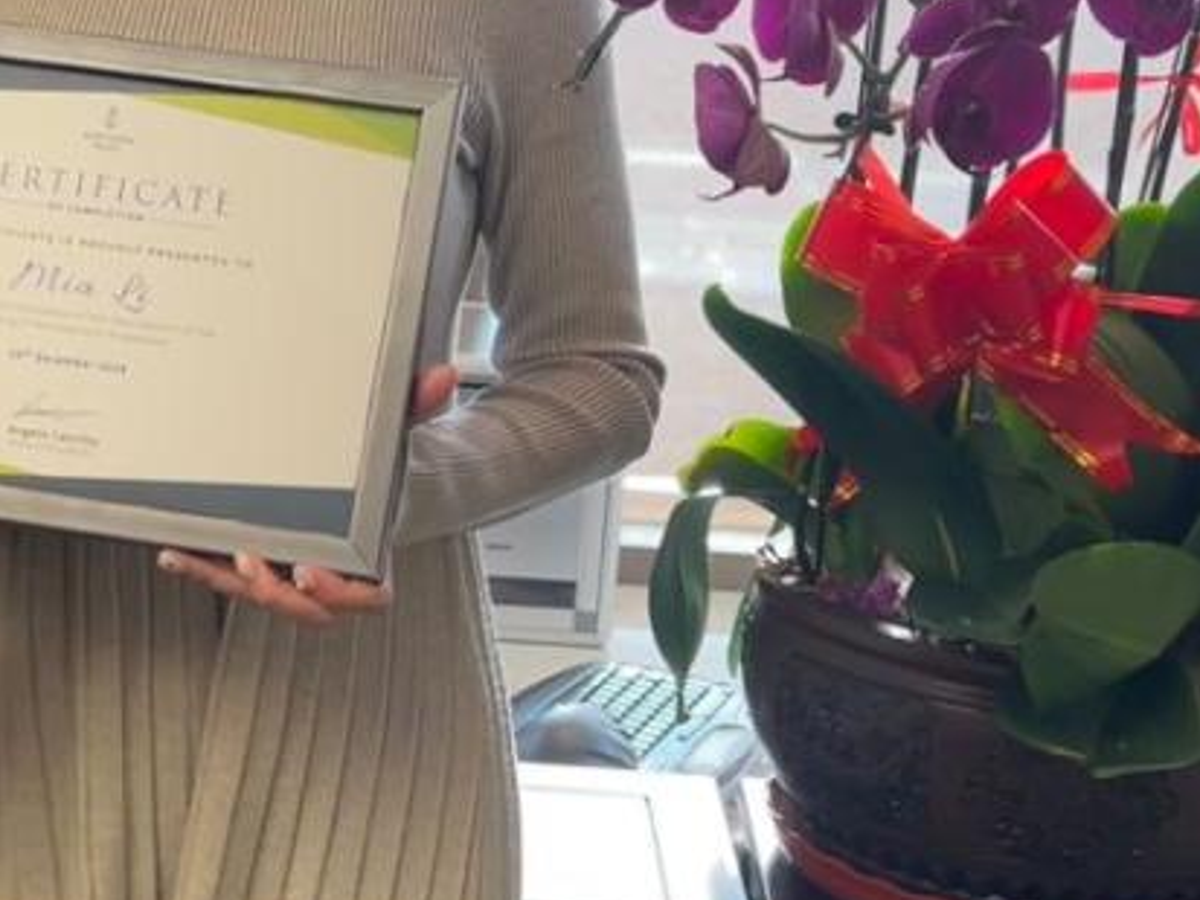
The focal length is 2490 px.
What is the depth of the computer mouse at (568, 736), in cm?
167.1
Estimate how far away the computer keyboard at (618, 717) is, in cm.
177.5
